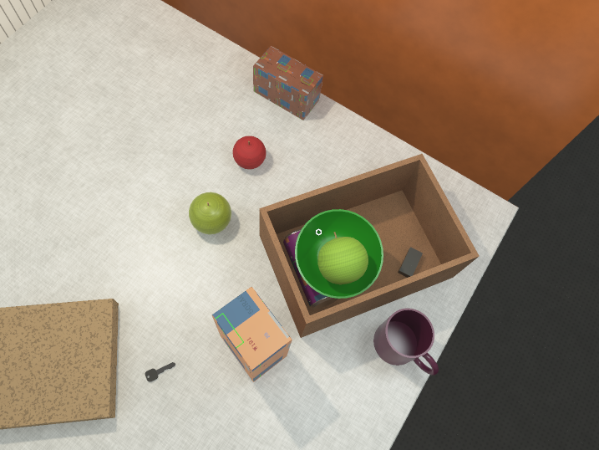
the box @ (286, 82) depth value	96.1 cm
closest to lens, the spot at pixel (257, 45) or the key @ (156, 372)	the key @ (156, 372)
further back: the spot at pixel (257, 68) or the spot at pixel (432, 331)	the spot at pixel (257, 68)
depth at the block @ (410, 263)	90.6 cm
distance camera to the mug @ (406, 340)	86.4 cm
